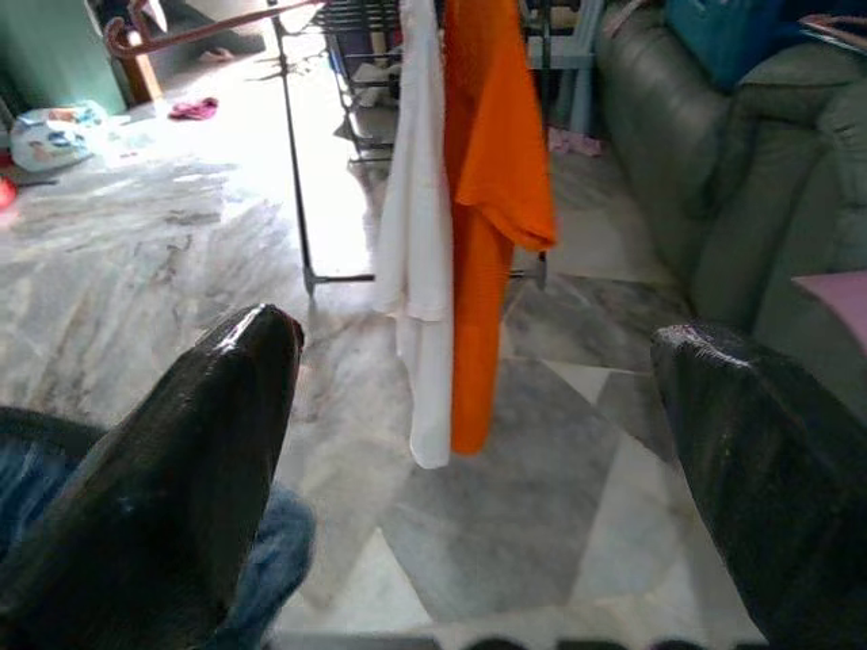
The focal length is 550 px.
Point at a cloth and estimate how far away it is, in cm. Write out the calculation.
Location: (413, 290)
Opposite edges: (379, 234), (450, 234)
Apparent size = 450 - 379 = 71 px
Actual size ~ 8.8 cm
Depth = focal length * actual size / apparent size = 550 * 8.8 / 71 = 68.2 cm
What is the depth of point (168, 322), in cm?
127.3
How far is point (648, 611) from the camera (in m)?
0.76
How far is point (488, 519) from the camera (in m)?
0.87
